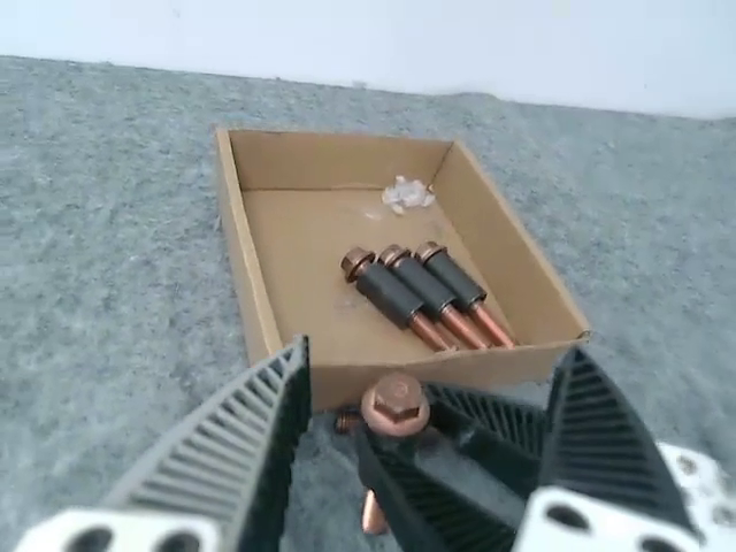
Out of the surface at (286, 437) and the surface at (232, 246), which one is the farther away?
Farther: the surface at (232, 246)

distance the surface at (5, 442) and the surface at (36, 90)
I'd say 24.2 centimetres.

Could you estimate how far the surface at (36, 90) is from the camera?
Somewhere near 33.0 centimetres.

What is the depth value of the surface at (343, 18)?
41.0 centimetres, roughly.

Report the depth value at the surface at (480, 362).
It's roughly 24.0 centimetres from the lens.

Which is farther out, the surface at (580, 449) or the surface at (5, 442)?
My answer is the surface at (5, 442).

